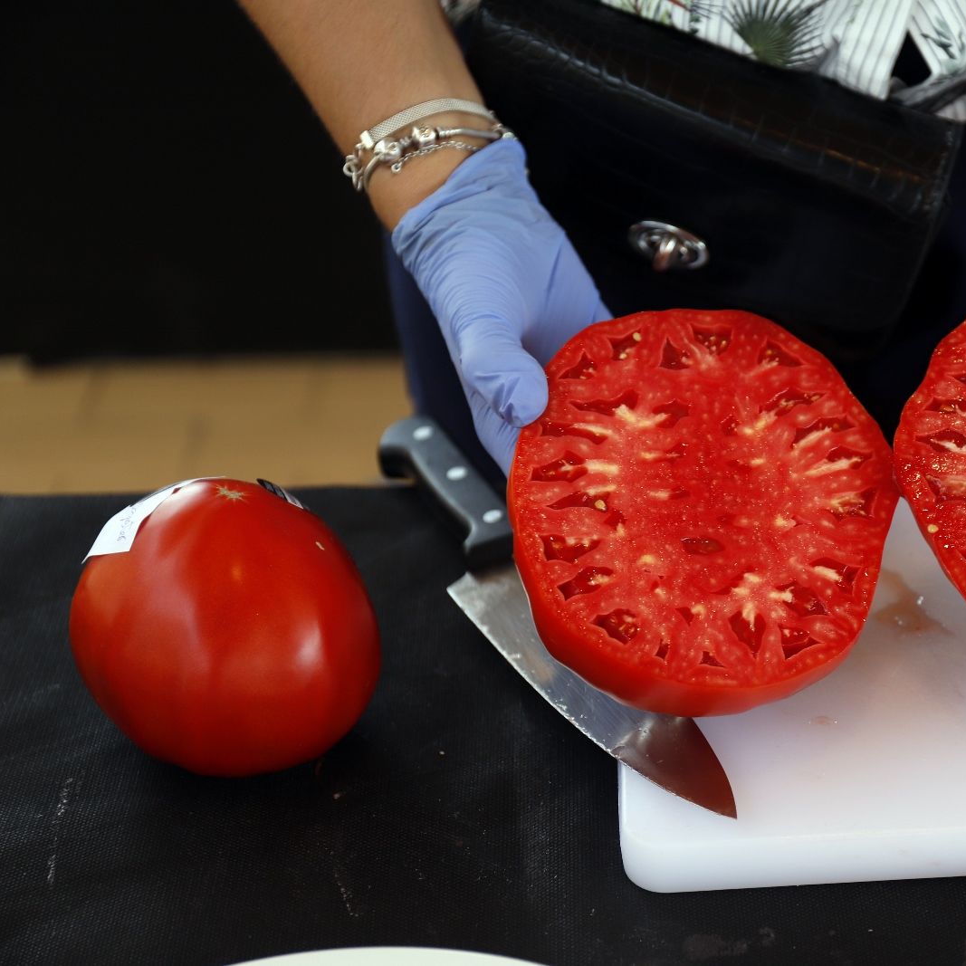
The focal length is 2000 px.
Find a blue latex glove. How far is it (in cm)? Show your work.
Pixel: (496, 287)
Opposite edges: (476, 154), (511, 466)
Size in pixels = √((511 − 476)² + (466 − 154)²) = 314 px
True size ≈ 12.7 cm
Distance = focal length × true size ÷ size in pixels = 2000 × 12.7 ÷ 314 = 80.9 cm
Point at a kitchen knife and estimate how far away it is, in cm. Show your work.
Pixel: (520, 633)
Opposite edges: (387, 430), (728, 816)
Size in pixels = √((728 − 387)² + (816 − 430)²) = 515 px
True size ≈ 19.9 cm
Distance = focal length × true size ÷ size in pixels = 2000 × 19.9 ÷ 515 = 77.3 cm
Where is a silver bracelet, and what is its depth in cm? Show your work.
Pixel: (416, 137)
Opposite edges: (341, 166), (491, 111)
Size in pixels = √((491 − 341)² + (166 − 111)²) = 160 px
True size ≈ 6.5 cm
Distance = focal length × true size ÷ size in pixels = 2000 × 6.5 ÷ 160 = 81.2 cm
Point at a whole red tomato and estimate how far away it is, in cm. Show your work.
Pixel: (227, 633)
Opposite edges: (79, 584), (375, 680)
Size in pixels = √((375 − 79)² + (680 − 584)²) = 311 px
True size ≈ 10.8 cm
Distance = focal length × true size ÷ size in pixels = 2000 × 10.8 ÷ 311 = 69.5 cm
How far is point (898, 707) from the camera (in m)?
0.751
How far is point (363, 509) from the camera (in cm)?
85.2
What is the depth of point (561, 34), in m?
0.815
